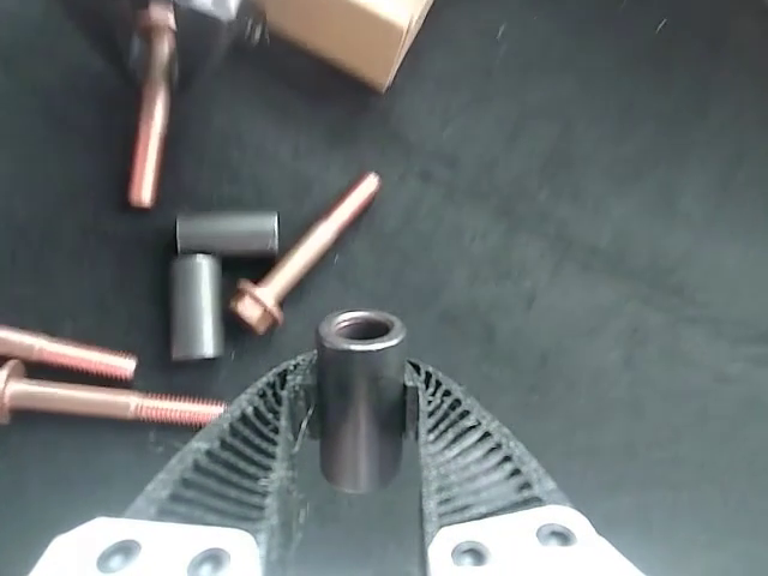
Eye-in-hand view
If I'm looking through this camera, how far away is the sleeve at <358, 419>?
Roughly 11.5cm.

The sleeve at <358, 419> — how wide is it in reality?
I'd put it at 1.9cm.

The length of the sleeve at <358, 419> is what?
close to 4.1cm

